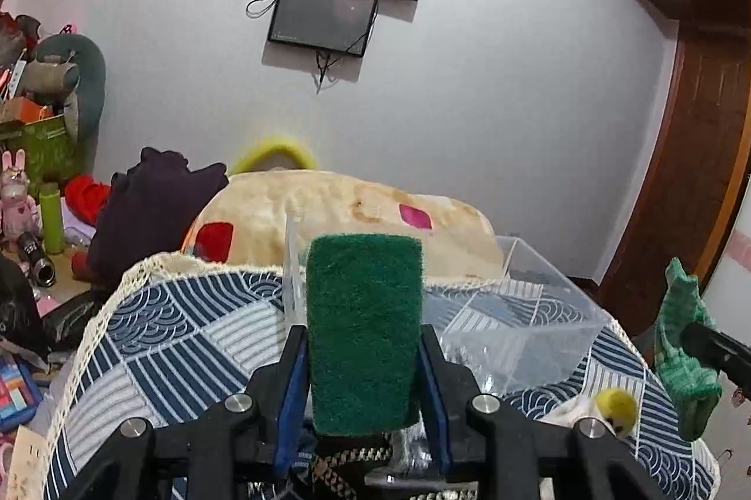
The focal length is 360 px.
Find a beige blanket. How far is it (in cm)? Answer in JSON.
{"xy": [352, 213], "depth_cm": 76.0}
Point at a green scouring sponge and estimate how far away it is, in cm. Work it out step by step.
Position in the image: (362, 330)
Opposite edges: (309, 335), (420, 335)
Span in pixels = 420 - 309 = 111 px
True span ≈ 3.2 cm
Distance from the camera = focal length · true span / span in pixels = 360 · 3.2 / 111 = 10.4 cm
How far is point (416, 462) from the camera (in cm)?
14.8
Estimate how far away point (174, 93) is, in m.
1.300
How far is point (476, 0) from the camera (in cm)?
130.0
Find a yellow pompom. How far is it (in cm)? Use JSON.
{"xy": [618, 406], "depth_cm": 20.2}
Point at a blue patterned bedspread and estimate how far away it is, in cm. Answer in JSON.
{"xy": [188, 336], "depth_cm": 25.9}
